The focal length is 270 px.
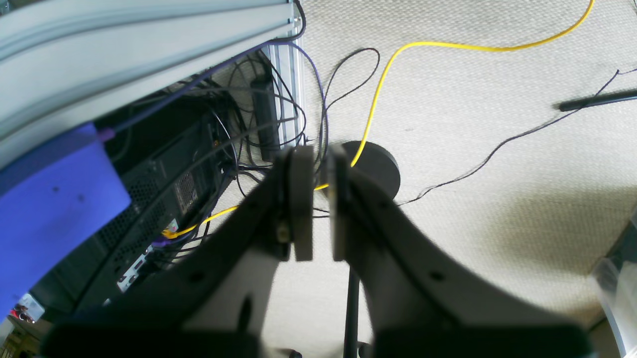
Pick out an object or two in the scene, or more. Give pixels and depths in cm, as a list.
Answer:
- carpeted floor [473,124]: 65.3 cm

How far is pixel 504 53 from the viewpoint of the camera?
562 mm

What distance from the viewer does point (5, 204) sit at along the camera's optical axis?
4.24 inches

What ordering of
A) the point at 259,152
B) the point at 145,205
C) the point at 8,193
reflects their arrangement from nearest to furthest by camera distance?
the point at 8,193 → the point at 145,205 → the point at 259,152

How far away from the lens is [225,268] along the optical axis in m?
0.060

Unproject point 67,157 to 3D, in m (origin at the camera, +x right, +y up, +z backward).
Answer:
(-0.117, 0.010, -0.126)

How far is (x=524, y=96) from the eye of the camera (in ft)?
1.973

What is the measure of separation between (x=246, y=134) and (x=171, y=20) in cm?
51.5

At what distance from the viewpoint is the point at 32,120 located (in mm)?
134

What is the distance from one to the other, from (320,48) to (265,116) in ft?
0.688

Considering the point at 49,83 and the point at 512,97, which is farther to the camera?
the point at 512,97

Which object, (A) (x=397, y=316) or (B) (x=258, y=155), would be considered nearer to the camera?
(A) (x=397, y=316)

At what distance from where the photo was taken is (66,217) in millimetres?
127

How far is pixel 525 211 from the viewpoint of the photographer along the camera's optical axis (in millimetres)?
768

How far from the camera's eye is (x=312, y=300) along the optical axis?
3.826ft

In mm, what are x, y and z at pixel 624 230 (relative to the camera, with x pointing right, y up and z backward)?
(868, -147, -760)

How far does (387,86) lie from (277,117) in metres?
0.276
